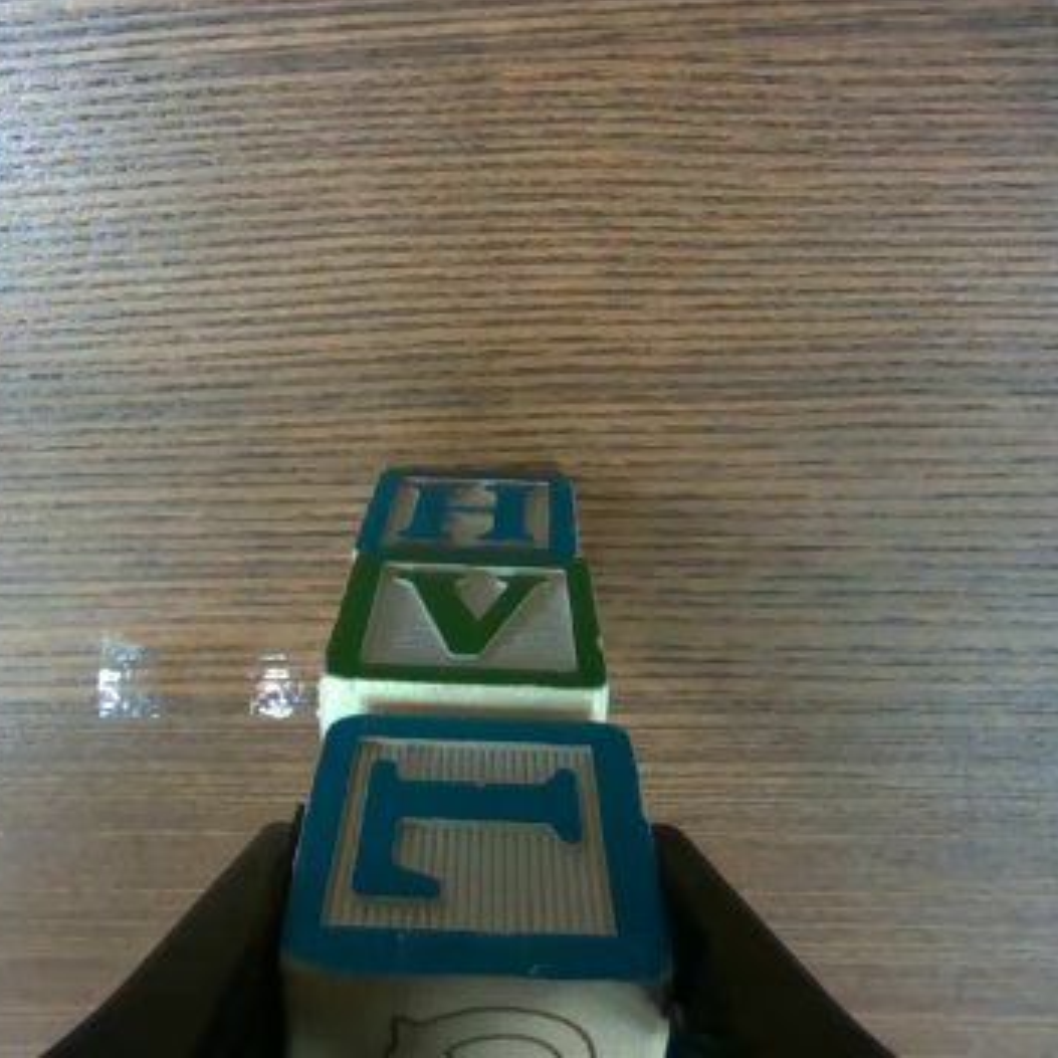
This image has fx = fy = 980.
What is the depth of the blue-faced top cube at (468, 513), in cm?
13.5
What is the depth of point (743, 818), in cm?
18.2
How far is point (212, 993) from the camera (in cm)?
6.3
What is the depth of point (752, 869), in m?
0.187
